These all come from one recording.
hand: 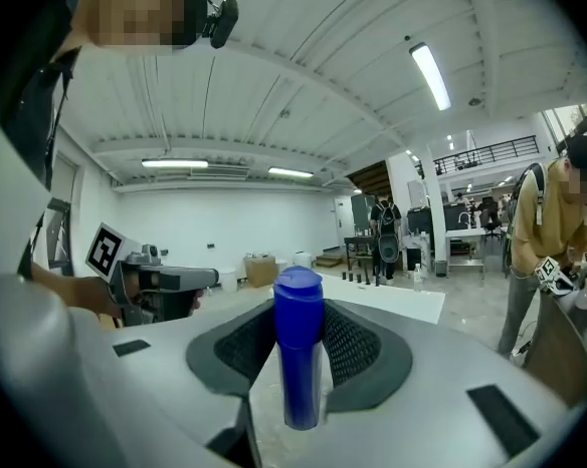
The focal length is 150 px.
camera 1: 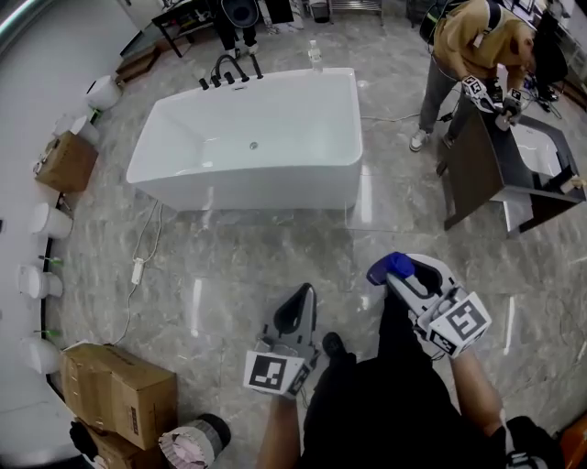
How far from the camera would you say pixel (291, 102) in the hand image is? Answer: 165 cm
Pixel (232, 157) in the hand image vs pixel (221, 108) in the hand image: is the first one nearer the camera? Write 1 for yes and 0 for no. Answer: 0
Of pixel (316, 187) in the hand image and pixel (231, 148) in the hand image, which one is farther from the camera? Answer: pixel (316, 187) in the hand image
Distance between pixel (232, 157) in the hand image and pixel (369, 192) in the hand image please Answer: 405 cm
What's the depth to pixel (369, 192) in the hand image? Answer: 442 cm
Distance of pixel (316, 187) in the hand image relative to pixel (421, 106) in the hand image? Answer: 362 cm
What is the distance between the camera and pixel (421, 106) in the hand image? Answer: 147 cm
